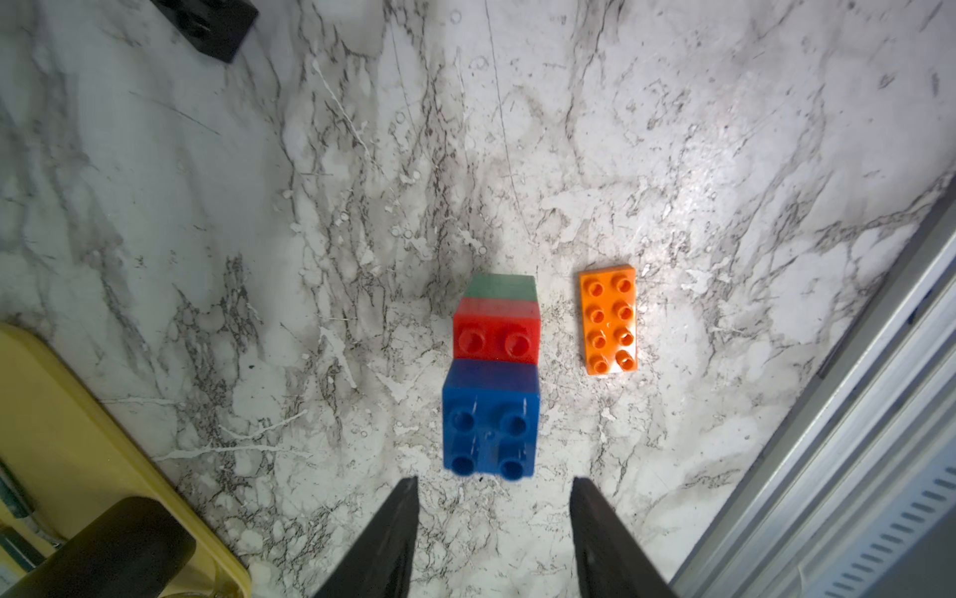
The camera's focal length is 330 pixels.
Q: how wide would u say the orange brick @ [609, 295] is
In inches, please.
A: I'd estimate 1.2 inches.
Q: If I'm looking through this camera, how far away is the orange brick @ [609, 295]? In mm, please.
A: The depth is 198 millimeters.
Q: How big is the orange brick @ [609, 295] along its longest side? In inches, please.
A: Around 2.5 inches long.
